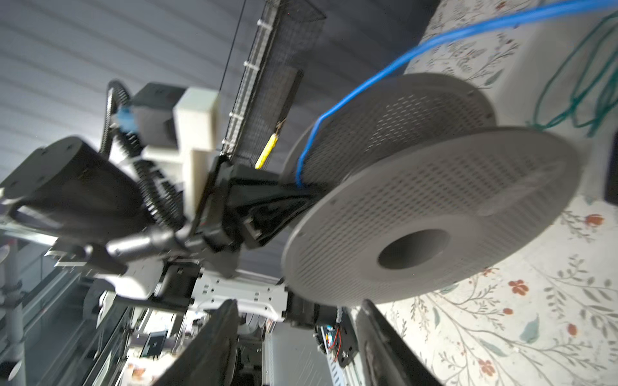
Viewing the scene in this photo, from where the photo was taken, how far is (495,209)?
13.3 centimetres

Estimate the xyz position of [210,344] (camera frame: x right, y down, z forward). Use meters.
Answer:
(-0.027, 0.046, 0.067)

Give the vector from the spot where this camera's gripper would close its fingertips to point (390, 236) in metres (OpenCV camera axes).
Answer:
(0.062, -0.020, 0.048)

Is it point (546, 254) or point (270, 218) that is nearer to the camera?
point (270, 218)

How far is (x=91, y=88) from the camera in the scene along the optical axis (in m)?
0.533

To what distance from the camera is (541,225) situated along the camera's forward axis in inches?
5.93

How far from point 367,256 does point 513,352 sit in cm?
24.1

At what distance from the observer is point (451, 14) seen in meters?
0.476

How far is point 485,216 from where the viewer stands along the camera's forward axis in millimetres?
137

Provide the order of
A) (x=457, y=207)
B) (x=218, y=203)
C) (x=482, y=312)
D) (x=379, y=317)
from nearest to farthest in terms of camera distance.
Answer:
1. (x=379, y=317)
2. (x=457, y=207)
3. (x=218, y=203)
4. (x=482, y=312)

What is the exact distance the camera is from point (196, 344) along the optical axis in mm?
68

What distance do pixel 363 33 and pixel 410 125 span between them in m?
0.547

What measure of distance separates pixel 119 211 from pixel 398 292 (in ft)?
0.837

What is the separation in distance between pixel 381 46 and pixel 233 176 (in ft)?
1.998

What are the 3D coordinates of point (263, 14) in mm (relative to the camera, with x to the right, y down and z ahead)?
(-81, -383, 509)

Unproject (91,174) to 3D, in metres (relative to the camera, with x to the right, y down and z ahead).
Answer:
(-0.150, -0.010, 0.158)

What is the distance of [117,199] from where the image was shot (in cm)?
17.3

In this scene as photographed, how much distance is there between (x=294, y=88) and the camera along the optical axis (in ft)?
1.516

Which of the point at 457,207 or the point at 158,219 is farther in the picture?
the point at 158,219

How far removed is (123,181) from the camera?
18.0 centimetres

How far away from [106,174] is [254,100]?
1.547ft

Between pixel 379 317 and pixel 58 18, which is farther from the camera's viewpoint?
pixel 58 18

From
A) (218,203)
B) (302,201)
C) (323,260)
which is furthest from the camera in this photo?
(302,201)

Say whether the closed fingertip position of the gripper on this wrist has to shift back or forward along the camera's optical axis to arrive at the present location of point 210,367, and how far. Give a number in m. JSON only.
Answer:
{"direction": "back", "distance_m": 0.027}

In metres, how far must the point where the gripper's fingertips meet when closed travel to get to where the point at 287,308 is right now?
0.416

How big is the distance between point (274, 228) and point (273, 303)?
0.316 meters

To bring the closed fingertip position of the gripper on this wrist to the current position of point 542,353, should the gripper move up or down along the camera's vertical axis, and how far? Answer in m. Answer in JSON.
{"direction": "down", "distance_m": 0.106}
